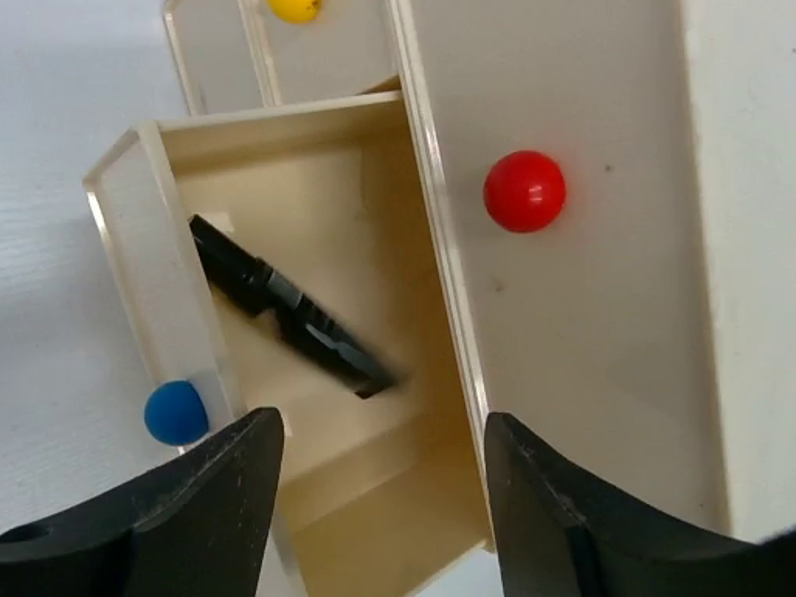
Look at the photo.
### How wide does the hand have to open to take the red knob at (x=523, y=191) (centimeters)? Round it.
~2 centimeters.

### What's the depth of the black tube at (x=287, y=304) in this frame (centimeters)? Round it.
~18 centimeters.

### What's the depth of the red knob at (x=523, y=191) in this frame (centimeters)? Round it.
~14 centimeters.

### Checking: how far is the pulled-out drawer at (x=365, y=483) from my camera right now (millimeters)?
~242 millimeters.

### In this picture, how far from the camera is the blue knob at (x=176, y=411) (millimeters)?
~165 millimeters.

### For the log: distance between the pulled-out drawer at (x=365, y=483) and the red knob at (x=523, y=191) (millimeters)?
~142 millimeters.

